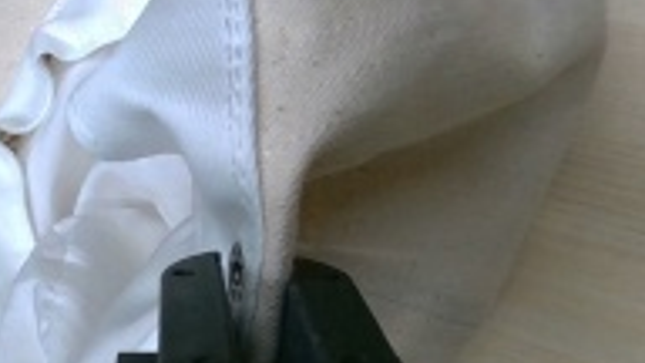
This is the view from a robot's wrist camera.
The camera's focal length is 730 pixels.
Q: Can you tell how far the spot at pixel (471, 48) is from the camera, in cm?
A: About 12.8cm
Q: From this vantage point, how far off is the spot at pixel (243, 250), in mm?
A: About 105mm
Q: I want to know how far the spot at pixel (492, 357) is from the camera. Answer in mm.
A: About 196mm
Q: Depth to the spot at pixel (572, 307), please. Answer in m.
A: About 0.192m
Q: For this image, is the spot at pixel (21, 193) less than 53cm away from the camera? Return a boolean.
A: True
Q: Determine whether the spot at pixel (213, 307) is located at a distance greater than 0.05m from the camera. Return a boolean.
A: True
